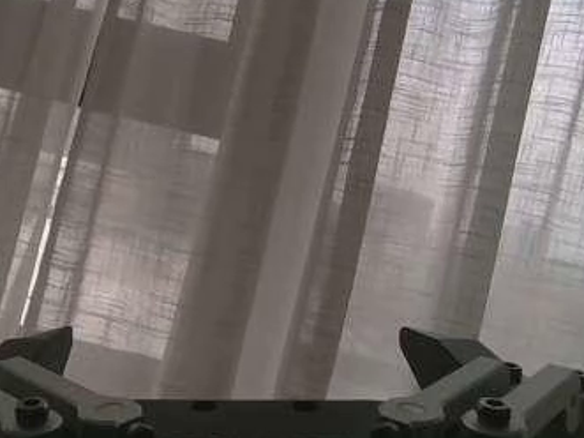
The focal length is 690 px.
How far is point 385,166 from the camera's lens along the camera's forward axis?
4.904 m

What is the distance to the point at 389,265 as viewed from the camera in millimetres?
4885

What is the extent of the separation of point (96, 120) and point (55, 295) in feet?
4.075

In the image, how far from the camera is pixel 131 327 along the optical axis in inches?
186.13

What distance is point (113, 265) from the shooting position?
4682mm

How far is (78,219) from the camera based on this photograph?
4.623 meters

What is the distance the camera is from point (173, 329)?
4.764 metres

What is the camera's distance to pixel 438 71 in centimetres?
491.5

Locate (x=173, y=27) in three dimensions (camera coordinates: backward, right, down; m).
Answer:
(-4.676, -0.824, -1.339)

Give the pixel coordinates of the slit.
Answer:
[80,90]

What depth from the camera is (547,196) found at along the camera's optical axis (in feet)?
15.979

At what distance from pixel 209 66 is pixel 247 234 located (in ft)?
3.908

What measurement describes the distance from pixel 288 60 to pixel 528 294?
2.239m

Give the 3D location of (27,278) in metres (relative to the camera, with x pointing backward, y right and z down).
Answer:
(-4.592, -1.827, 0.411)

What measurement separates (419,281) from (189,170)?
173.9cm
